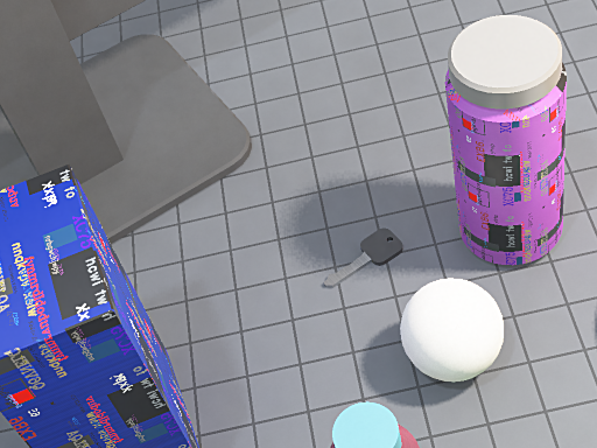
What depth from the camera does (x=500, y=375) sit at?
23.41 inches

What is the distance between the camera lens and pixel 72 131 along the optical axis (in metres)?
0.700

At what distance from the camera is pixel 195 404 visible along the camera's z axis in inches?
24.35

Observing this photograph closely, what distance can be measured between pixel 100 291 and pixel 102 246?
0.054m

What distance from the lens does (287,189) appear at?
0.709 m

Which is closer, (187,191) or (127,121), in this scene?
(187,191)

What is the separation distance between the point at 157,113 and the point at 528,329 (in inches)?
12.28

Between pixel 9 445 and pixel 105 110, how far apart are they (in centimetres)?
26.2

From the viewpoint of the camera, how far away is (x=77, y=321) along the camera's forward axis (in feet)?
1.474

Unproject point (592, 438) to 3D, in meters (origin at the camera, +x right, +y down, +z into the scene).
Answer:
(0.156, 0.114, 0.562)

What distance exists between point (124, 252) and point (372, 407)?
0.888 ft

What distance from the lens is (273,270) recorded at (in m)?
0.669

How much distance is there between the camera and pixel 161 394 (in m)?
0.507

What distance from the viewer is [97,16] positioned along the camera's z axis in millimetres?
687

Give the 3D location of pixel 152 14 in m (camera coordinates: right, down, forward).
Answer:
(-0.117, -0.167, 0.849)
